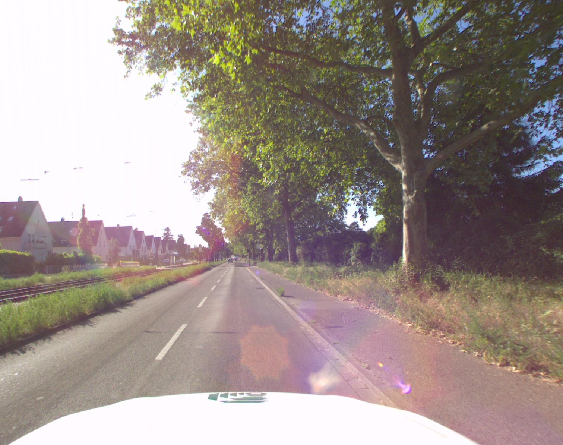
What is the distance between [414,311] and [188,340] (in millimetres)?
4271

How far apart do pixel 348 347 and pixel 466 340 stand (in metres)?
1.70

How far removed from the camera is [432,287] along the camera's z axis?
355 inches

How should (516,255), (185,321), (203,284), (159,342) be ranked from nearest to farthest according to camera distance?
(159,342) → (185,321) → (516,255) → (203,284)

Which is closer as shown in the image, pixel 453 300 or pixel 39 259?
pixel 453 300

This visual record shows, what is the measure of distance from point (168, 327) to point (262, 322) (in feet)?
7.46

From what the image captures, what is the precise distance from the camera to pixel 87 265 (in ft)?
178

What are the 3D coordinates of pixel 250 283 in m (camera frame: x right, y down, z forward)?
(-2.06, 3.79, 22.58)

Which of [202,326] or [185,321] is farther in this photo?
[185,321]

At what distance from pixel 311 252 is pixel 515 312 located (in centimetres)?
4730

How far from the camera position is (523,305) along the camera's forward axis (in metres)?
6.60

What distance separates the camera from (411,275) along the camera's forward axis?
9.58 m

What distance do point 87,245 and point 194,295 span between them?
49.6 metres

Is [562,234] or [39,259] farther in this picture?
[39,259]

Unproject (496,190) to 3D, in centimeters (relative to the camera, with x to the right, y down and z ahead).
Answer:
(928, -130, 1768)

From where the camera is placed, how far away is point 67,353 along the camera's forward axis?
5.58m

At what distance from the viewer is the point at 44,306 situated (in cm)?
835

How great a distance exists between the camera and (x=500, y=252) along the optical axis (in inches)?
579

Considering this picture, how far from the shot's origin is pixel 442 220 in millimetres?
19626

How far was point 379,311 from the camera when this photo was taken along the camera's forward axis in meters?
9.00

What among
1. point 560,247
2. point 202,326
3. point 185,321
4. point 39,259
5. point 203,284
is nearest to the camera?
point 202,326

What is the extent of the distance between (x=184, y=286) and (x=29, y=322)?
43.6 ft

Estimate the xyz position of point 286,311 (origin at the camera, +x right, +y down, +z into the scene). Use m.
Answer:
(0.07, 2.59, 10.61)
